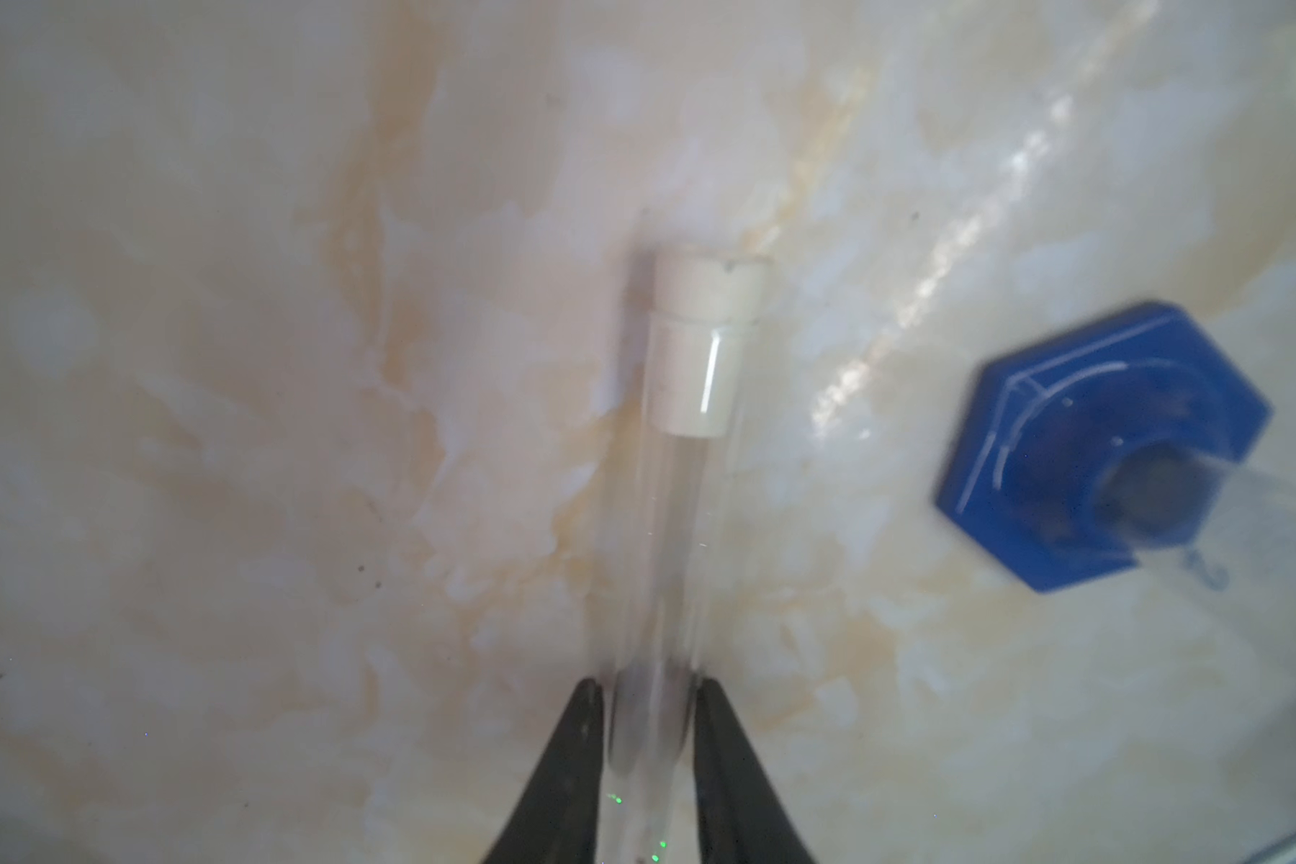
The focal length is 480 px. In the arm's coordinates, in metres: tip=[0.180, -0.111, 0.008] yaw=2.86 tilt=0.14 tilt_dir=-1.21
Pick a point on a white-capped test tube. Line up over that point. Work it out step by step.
White-capped test tube: pixel (690, 358)
Spot straight below the gripper: (641, 698)
Gap right in the image ≈ 0.007 m
Gap up in the image ≈ 0.066 m
Image right, in the arm's axes = (cos(yaw), sin(yaw)) = (cos(2.86), sin(2.86)) = (-0.961, 0.278)
Image up, in the arm's axes = (-sin(yaw), cos(yaw)) = (-0.278, -0.961)
Move = gap right * image right + gap up * image up = 0.007 * (-0.961, 0.278) + 0.066 * (-0.278, -0.961) = (-0.025, -0.061) m
Goal = tip + move = (0.180, -0.111) + (-0.025, -0.061) = (0.155, -0.172) m
Length of the move = sqrt((-0.025)^2 + (-0.061)^2) = 0.066 m
Already lined up (within 0.02 m)? 0.066 >= 0.02, so no
